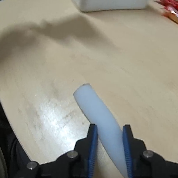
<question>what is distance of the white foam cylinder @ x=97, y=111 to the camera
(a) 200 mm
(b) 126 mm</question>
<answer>(b) 126 mm</answer>
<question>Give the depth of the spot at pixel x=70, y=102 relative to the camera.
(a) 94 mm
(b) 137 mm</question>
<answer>(b) 137 mm</answer>
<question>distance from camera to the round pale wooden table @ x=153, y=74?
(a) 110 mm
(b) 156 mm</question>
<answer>(b) 156 mm</answer>
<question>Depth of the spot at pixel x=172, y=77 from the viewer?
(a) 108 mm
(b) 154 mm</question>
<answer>(b) 154 mm</answer>
